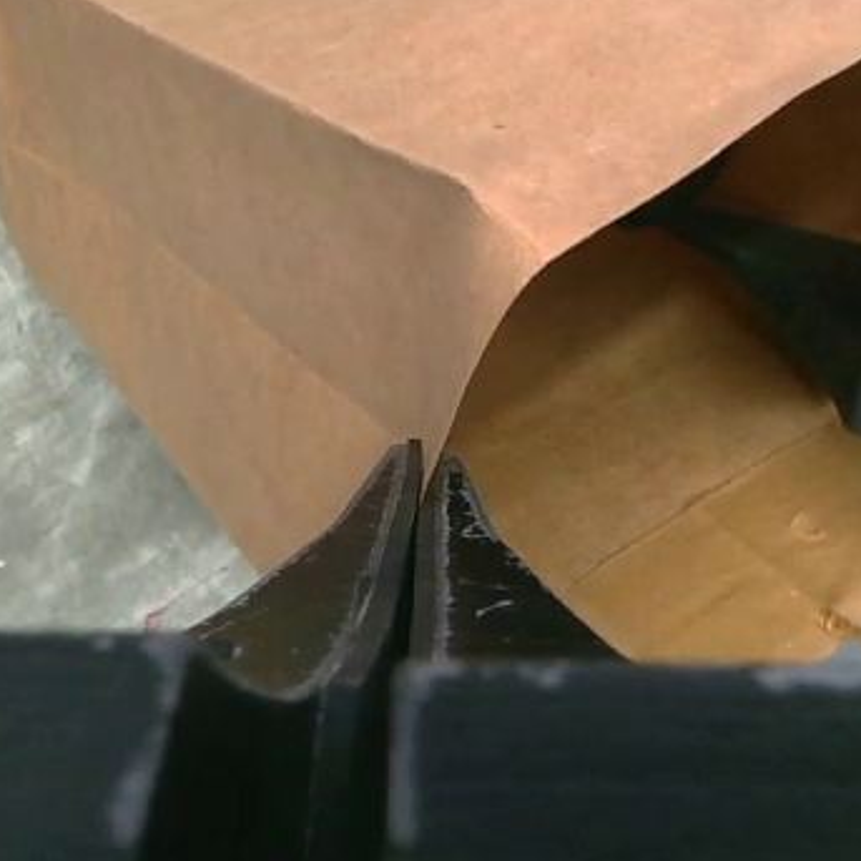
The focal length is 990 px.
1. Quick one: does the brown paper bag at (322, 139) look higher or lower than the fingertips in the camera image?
higher
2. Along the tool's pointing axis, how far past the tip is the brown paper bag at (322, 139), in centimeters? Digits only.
2.8
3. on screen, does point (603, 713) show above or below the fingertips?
below
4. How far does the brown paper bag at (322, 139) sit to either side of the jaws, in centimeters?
1.4 left
